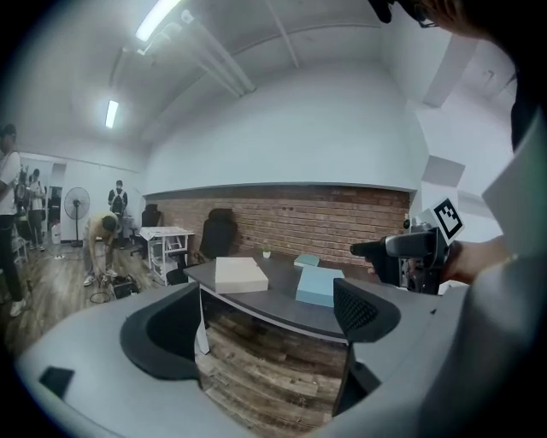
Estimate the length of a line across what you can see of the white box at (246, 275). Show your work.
True span ~ 24.6 cm
Edge pixels: (215, 275), (266, 275)
Span in pixels = 266 - 215 = 51 px
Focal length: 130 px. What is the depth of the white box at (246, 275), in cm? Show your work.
Depth = focal length * true span / span in pixels = 130 * 24.6 / 51 = 62.7 cm
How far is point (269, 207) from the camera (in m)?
1.347
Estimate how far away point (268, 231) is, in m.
1.341
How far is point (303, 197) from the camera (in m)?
1.202
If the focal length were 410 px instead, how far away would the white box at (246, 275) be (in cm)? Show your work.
Depth = focal length * true span / span in pixels = 410 * 24.6 / 51 = 197.8 cm
